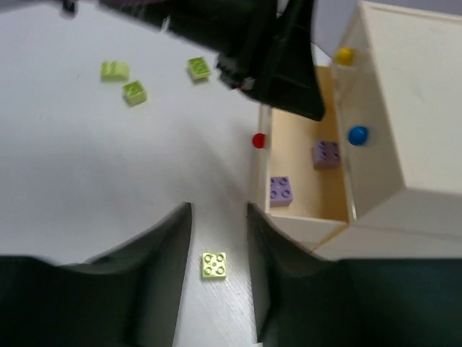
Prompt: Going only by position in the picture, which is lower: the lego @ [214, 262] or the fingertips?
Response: The lego @ [214, 262]

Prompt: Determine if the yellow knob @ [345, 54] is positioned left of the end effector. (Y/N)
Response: N

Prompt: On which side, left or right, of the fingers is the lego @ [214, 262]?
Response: Left

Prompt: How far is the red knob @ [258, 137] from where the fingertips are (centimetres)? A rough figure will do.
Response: ~21 centimetres

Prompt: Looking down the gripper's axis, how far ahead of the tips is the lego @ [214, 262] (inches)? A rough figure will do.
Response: ~3 inches

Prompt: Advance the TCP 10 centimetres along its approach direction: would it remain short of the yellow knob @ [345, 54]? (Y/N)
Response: Y

